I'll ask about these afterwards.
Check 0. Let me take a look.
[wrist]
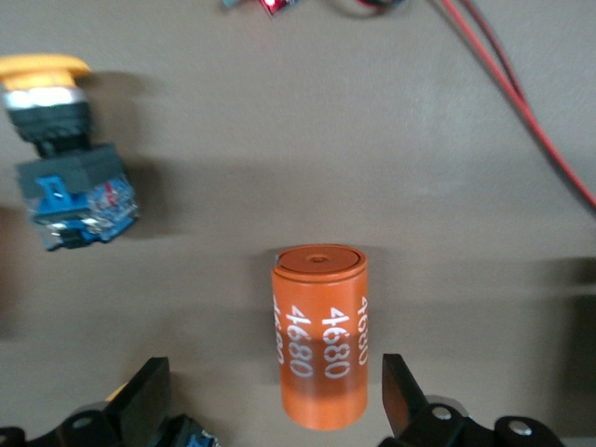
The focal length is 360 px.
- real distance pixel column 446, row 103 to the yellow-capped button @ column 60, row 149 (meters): 0.176
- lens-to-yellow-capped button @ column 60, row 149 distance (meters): 0.152
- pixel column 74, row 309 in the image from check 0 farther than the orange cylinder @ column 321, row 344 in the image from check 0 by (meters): 0.047
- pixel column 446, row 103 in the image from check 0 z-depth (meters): 0.174
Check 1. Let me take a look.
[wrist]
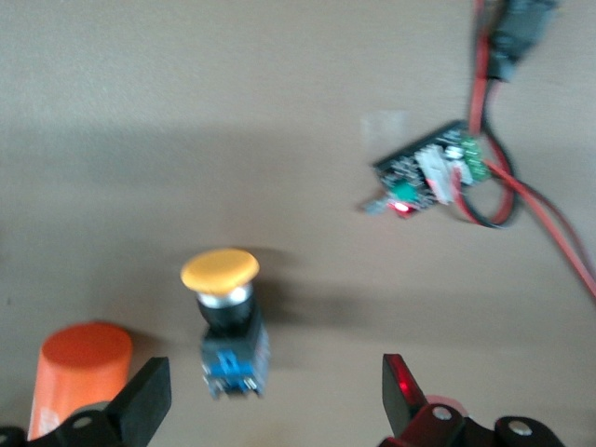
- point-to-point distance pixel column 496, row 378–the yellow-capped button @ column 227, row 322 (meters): 0.172
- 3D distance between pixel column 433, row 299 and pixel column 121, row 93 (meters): 0.210
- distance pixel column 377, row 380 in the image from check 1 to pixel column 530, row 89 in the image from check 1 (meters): 0.187
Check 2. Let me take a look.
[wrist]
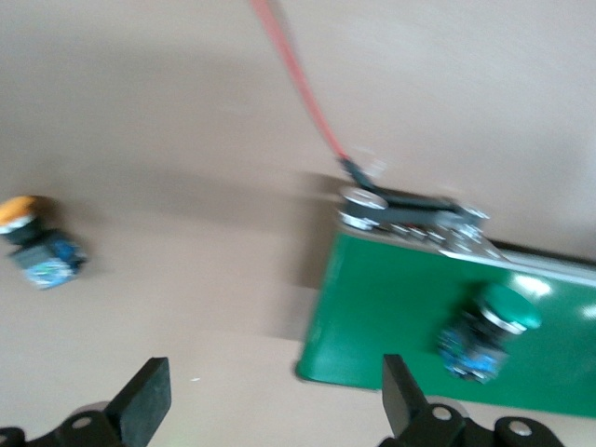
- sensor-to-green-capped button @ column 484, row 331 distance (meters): 0.276
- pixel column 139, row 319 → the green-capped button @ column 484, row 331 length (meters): 0.324
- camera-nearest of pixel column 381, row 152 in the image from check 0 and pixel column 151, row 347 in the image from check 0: pixel column 381, row 152 in the image from check 0
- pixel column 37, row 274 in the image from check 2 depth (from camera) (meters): 0.308
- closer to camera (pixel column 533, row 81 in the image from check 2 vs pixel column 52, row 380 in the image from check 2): pixel column 533, row 81 in the image from check 2
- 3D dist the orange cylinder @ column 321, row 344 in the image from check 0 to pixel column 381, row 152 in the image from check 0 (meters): 0.097
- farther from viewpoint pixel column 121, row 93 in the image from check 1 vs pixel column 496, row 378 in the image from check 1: pixel column 496, row 378 in the image from check 1
